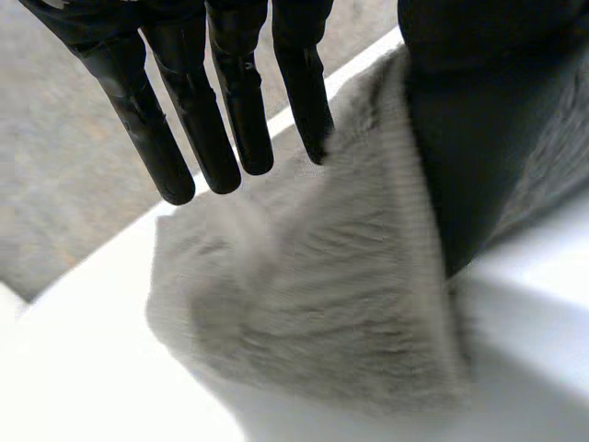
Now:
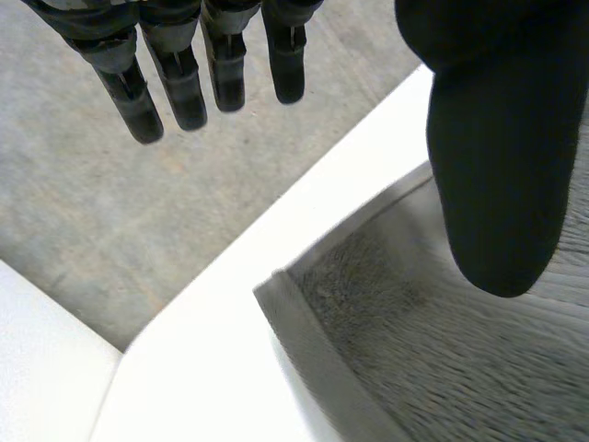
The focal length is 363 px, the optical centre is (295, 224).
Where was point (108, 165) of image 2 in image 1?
[28, 124]
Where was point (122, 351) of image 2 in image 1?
[28, 302]
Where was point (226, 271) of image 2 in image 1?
[136, 232]
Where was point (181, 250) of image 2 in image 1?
[97, 213]
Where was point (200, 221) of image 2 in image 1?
[118, 187]
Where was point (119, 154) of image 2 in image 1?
[40, 115]
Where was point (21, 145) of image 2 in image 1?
out of view
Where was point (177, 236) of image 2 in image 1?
[94, 199]
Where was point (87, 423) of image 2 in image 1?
out of view
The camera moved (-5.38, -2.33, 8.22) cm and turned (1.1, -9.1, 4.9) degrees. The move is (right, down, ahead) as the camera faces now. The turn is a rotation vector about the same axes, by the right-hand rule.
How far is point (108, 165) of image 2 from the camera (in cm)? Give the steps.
Match in image 1: (28, 124)
Lens distortion: small
Corrected for the turn = (28, 124) rotated by (-1.1, 9.1, -4.9) degrees = (103, 159)
Disparity in y = 159 − 165 = -6 px, too small to triangulate
Depth by eye ≈ 50.7 cm
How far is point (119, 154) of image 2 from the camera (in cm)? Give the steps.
Match in image 1: (40, 115)
Lens distortion: small
Corrected for the turn = (40, 115) rotated by (-1.1, 9.1, -4.9) degrees = (112, 150)
Disparity in x = 112 − 119 = -7 px, too small to triangulate
Depth by eye ≈ 50.8 cm
